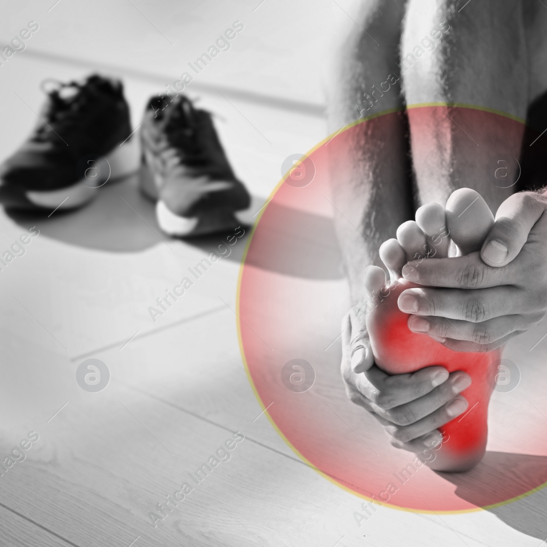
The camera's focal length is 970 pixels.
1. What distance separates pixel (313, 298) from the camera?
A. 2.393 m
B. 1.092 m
B. 1.092 m
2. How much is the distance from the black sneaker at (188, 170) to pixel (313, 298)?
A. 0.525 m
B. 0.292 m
B. 0.292 m
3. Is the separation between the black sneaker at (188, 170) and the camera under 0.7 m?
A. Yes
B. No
B. No
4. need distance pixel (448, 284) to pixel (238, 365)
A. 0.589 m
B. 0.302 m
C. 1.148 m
B. 0.302 m
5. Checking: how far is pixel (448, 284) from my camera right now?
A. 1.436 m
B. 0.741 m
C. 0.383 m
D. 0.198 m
B. 0.741 m
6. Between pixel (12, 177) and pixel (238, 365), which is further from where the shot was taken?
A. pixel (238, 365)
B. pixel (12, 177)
B. pixel (12, 177)
